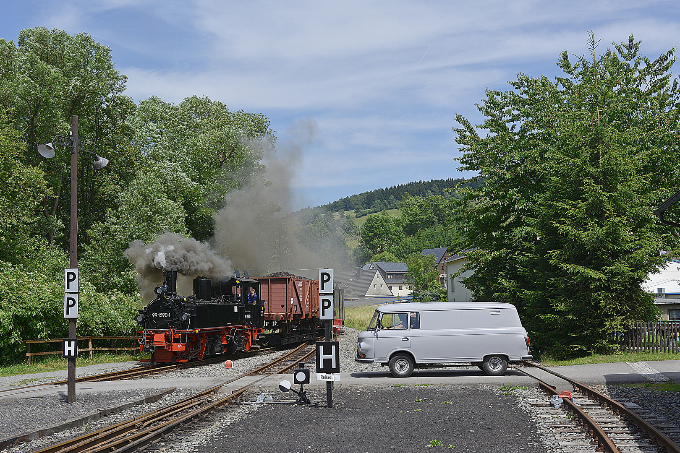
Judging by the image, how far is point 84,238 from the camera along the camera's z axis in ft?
118

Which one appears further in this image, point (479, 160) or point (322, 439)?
point (479, 160)

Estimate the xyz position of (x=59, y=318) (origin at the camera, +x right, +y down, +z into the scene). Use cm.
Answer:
(-1066, 349, 2017)

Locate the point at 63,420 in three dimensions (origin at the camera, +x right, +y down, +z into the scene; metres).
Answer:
(-5.04, 3.54, 9.67)

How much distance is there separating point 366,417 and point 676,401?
645cm

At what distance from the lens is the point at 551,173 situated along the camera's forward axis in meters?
21.0

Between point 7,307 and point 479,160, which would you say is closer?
point 7,307

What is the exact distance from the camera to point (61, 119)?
99.4ft

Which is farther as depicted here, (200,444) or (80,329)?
(80,329)

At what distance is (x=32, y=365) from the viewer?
64.5ft

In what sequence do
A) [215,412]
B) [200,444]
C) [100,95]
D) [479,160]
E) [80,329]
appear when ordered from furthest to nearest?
[100,95], [479,160], [80,329], [215,412], [200,444]

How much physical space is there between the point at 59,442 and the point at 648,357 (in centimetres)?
1693

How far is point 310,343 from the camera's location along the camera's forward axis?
94.1 feet

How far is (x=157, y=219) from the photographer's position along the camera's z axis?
29.3 m

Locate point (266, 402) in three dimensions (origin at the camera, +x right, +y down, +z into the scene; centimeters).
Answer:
(-159, 379, 1142)

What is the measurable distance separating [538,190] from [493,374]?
11033 mm

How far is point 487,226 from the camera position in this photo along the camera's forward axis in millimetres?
25219

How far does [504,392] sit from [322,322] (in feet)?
70.8

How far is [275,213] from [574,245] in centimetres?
2650

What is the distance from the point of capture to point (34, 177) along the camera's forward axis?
1008 inches

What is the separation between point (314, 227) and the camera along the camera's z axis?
3127 inches

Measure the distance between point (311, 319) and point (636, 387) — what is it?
65.2 ft

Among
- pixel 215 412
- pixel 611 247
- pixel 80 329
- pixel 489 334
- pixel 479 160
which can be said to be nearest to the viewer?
pixel 215 412
